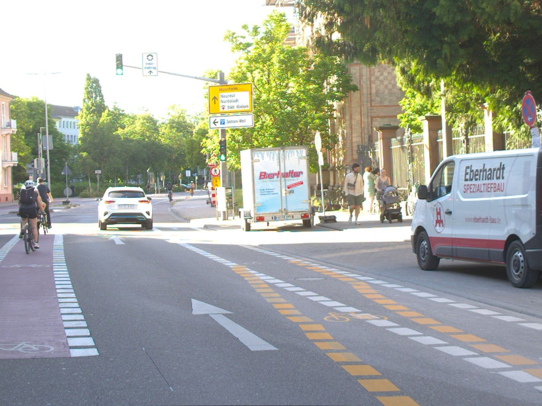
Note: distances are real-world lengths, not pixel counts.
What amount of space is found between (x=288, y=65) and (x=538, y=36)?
2371cm

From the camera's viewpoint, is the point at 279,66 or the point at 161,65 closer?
the point at 161,65

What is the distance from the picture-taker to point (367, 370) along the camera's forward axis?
9619 mm

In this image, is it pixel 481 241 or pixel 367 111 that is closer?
pixel 481 241

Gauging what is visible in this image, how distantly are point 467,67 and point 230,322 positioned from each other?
1577 cm

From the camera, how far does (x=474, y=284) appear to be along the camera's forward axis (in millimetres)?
17059

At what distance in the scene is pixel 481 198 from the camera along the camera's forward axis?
17571 mm

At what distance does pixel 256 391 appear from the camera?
868 cm

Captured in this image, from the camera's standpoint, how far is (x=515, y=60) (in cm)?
2802

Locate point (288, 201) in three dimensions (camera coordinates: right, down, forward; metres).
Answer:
(0.53, -0.04, 35.34)

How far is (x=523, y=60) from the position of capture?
91.7 ft

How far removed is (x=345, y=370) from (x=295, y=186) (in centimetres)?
2579

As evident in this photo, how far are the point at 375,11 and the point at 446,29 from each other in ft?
7.32

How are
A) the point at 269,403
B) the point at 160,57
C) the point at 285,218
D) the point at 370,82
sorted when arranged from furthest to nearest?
the point at 370,82
the point at 160,57
the point at 285,218
the point at 269,403

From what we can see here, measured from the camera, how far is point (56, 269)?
20976 mm

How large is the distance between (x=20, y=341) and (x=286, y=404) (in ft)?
13.5

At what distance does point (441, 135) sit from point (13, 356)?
87.0 feet

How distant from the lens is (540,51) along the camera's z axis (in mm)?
27305

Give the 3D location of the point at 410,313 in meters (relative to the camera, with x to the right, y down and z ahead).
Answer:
(1.63, 1.29, 13.61)

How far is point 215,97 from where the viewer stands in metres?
46.9

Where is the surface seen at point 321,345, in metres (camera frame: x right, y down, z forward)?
(0.48, 1.33, 10.94)

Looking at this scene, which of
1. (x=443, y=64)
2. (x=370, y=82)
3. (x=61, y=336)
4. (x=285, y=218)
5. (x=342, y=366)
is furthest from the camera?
(x=370, y=82)

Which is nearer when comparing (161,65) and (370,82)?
(161,65)
